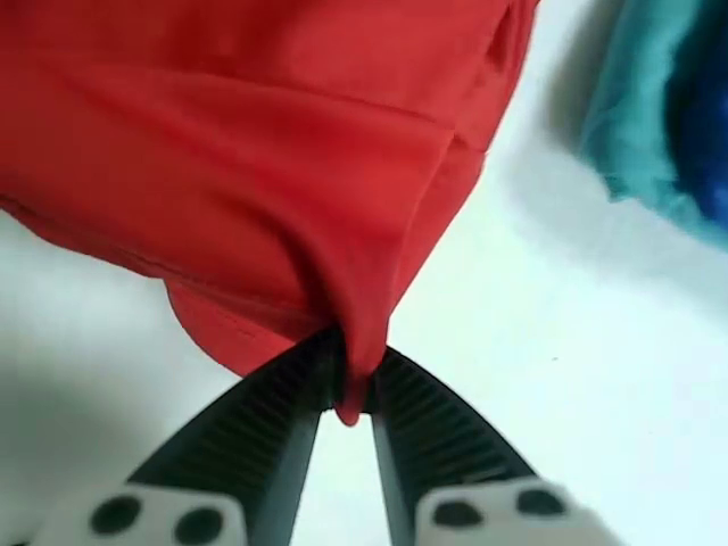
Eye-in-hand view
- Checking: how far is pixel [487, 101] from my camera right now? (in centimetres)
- Roughly 15.8 centimetres.
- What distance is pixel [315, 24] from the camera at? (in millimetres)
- Roughly 147 millimetres.
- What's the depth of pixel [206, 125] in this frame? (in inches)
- Roughly 5.9 inches.
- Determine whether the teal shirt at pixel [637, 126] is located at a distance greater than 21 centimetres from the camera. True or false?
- False.
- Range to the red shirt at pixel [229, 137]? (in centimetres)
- Roughly 15.0 centimetres.
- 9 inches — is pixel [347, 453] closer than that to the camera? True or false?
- True.
